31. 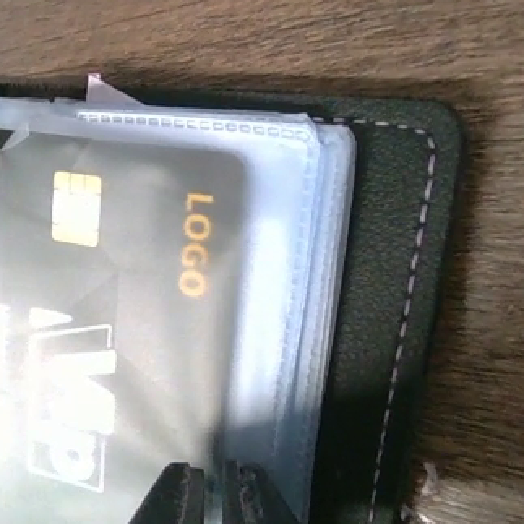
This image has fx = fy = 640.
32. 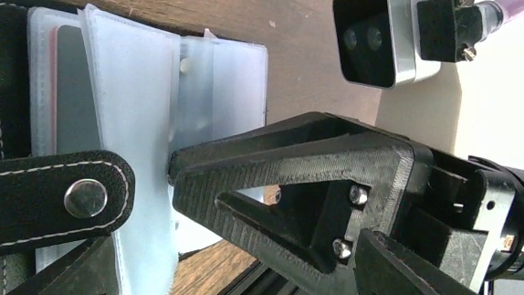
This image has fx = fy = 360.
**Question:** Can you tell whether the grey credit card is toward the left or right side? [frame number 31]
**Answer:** Left

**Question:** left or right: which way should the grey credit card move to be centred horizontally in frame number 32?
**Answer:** Right

